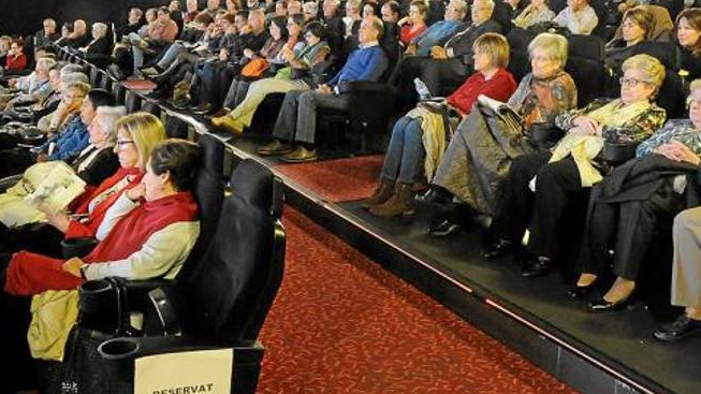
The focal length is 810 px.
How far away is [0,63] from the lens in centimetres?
1051

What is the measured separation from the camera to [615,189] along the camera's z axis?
2799 mm

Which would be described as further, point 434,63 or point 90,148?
point 434,63

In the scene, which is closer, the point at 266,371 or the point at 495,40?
the point at 266,371

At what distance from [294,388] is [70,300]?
0.72 meters

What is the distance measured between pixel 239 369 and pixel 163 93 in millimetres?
6828

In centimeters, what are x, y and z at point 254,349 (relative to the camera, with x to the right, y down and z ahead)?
(-22, 35, 188)

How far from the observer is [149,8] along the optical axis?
1341cm

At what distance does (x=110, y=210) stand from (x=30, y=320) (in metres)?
0.45

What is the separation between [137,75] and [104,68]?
464 millimetres

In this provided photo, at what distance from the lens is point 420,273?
132 inches

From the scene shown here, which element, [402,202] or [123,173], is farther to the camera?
[402,202]

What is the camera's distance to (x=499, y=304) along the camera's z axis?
2881 mm

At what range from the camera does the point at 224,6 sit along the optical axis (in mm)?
12526

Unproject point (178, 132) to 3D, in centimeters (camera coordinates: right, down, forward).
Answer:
(-63, -24, 302)

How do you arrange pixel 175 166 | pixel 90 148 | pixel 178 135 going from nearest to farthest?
pixel 175 166, pixel 178 135, pixel 90 148

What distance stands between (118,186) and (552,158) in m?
1.66

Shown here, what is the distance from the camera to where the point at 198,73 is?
25.2 ft

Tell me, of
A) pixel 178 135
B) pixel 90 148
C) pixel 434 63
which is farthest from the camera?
pixel 434 63

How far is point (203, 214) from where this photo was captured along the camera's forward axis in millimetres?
2390

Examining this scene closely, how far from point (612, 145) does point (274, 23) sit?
4738 mm

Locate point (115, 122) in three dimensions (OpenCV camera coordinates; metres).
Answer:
(-1.00, -0.32, 3.49)

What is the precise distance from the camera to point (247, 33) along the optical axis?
7694mm
